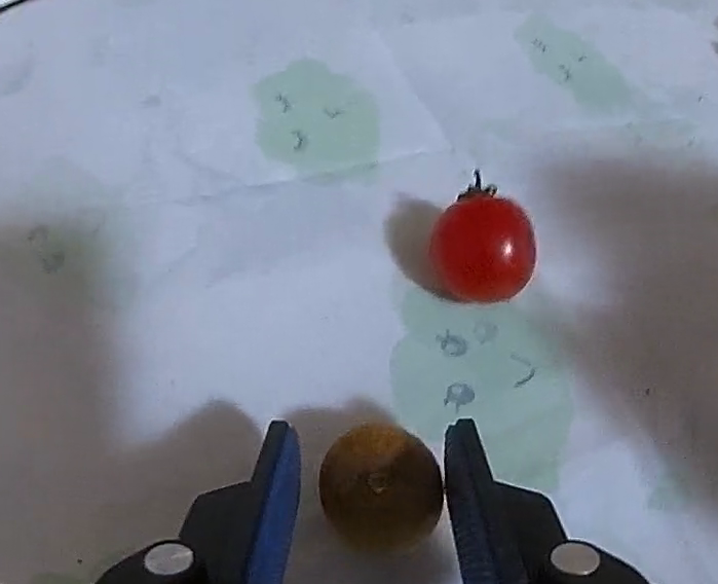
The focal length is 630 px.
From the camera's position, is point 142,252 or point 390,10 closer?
point 142,252

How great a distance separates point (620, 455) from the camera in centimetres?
14.5

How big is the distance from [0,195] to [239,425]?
11.8 cm

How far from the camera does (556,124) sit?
0.23m

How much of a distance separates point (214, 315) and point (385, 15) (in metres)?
0.18

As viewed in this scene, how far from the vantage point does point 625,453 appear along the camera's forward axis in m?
0.15

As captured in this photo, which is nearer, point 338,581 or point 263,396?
point 338,581

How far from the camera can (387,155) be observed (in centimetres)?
20.8

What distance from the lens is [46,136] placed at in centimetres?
20.5

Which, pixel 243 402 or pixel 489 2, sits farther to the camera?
pixel 489 2

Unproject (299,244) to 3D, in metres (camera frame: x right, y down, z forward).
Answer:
(-0.017, -0.014, 0.181)

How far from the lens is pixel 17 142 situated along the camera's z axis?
20.2 centimetres

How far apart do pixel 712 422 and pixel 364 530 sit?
0.10 meters

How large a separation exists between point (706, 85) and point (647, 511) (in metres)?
0.22

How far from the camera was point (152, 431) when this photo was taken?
0.14 m

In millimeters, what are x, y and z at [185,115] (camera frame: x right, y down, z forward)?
(-63, -63, 215)

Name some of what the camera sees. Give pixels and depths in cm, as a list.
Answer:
- table (174, 114): 21.6 cm

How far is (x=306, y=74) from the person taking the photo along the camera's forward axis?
23.5cm
